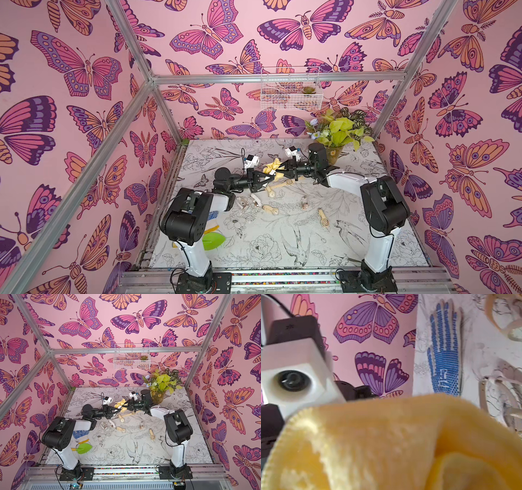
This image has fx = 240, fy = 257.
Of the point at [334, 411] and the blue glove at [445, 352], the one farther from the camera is the blue glove at [445, 352].
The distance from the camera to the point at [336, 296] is 603 mm.
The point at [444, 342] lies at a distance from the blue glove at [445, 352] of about 17 mm.
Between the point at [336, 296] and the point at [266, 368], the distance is 525 mm.
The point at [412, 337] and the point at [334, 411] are 661 mm apart.
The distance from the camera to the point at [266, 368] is 132 mm.
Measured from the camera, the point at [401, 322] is 671 mm away.
